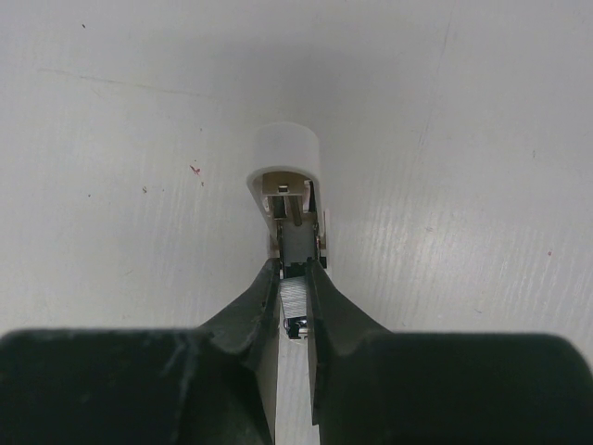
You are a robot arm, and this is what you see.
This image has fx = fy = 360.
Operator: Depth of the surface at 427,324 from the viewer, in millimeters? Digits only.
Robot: 174
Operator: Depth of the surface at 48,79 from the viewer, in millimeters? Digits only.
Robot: 174
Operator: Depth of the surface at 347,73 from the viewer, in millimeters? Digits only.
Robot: 162
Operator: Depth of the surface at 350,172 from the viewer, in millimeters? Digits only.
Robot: 168
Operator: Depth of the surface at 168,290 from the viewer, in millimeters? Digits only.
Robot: 182
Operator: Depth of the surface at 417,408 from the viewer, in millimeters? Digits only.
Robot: 30
